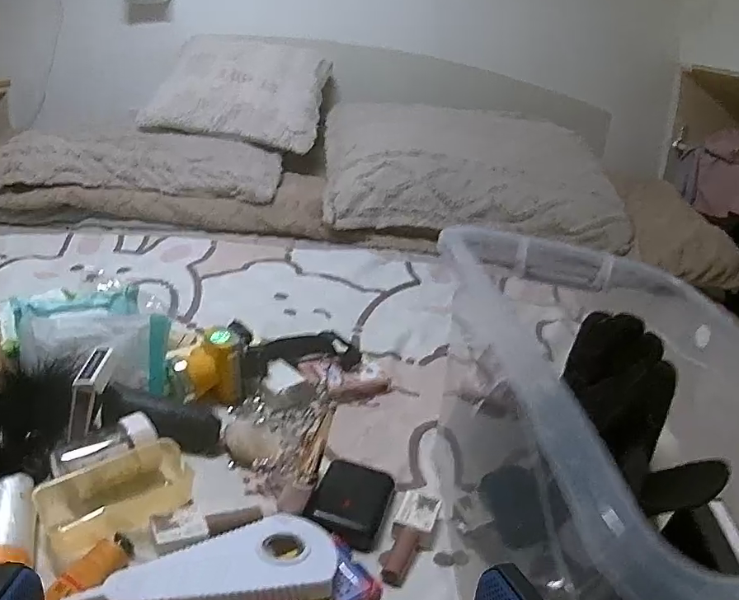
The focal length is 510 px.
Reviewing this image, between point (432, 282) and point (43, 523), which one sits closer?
point (43, 523)

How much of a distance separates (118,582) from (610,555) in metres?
0.282

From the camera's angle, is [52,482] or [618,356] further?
[618,356]

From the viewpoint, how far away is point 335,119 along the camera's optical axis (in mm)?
1164

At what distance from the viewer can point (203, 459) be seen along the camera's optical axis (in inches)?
15.90

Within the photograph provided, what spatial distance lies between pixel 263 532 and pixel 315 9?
49.81 inches

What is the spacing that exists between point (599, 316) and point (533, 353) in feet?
0.889

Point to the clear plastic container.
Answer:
(670, 498)

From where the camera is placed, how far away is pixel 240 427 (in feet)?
1.376

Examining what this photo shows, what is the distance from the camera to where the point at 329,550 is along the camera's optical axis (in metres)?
0.304

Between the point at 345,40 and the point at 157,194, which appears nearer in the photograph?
the point at 157,194

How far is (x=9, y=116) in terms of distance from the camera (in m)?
1.175

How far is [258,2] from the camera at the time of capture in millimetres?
1153

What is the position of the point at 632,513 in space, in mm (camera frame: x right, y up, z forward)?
(86, -60, 135)

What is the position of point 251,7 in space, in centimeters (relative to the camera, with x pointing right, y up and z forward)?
(-25.2, 78.5, 115.8)

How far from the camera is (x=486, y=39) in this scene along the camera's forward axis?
123.8 cm

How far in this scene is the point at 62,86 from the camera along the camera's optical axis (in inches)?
46.09

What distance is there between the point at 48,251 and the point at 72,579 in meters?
0.690
